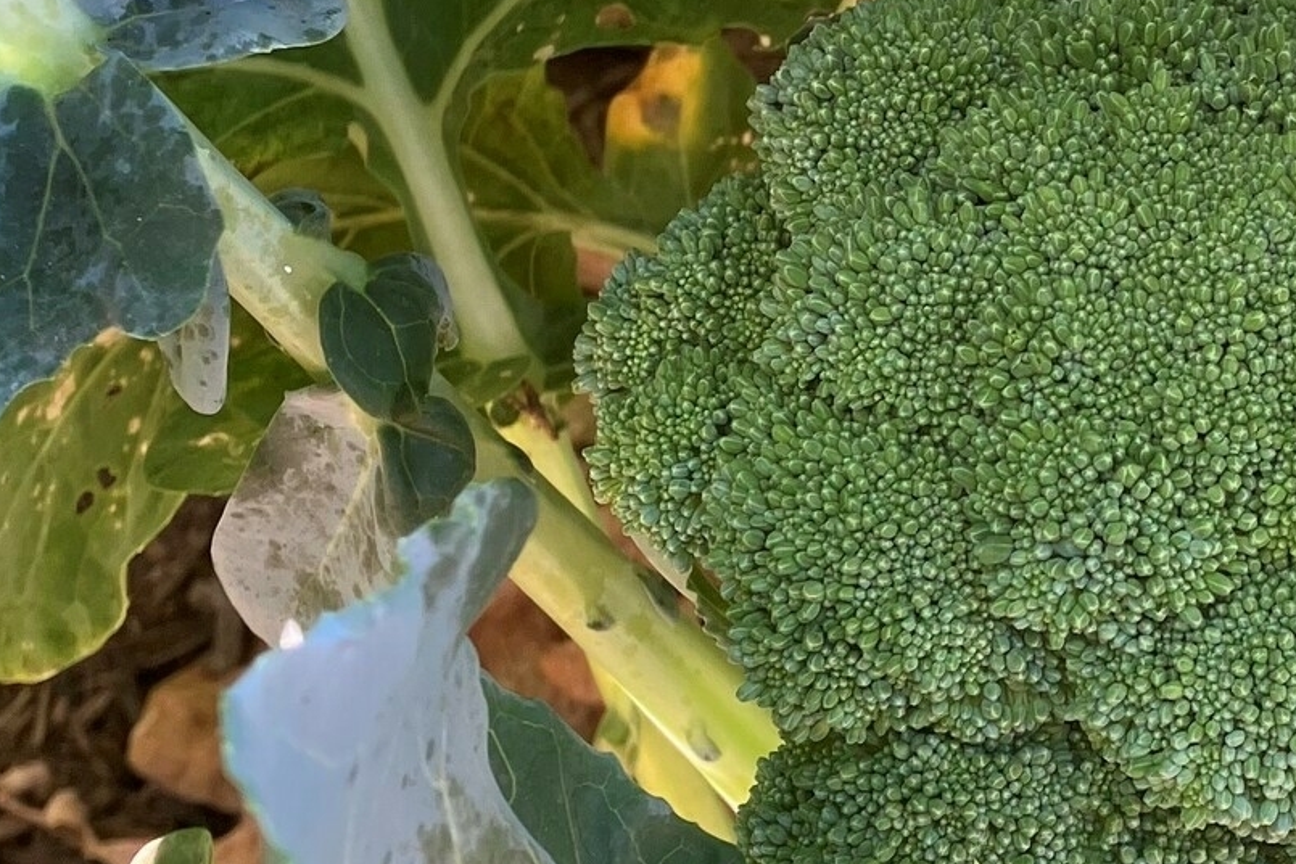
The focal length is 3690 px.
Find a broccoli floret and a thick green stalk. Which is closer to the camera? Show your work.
Broccoli floret: at (1176, 462), depth ≈ 46.2 cm
Thick green stalk: at (557, 534), depth ≈ 53.0 cm
Compare the depths: 46.2 < 53.0
Closer: broccoli floret
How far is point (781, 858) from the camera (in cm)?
48.8
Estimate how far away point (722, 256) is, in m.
0.497
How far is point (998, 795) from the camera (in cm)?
47.6
